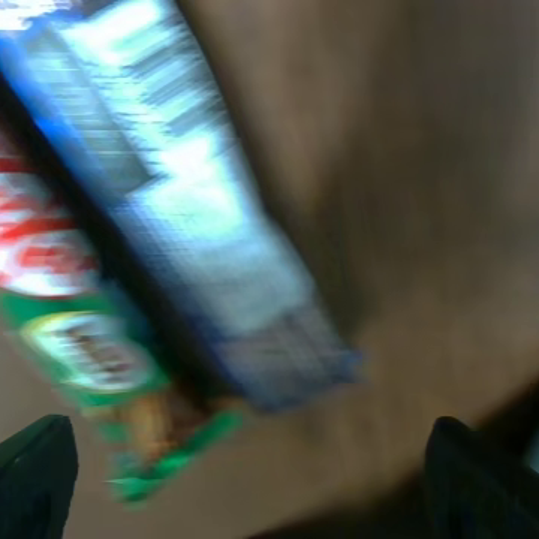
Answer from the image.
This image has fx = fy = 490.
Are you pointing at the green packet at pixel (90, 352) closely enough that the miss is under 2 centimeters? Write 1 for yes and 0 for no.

0

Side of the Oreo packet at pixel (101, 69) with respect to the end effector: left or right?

The answer is left.

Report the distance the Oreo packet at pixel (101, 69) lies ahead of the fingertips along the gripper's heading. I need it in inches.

About 1.1 inches, forward only.

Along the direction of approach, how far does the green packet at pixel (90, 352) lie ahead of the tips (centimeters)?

That'd be 2.1 centimeters.

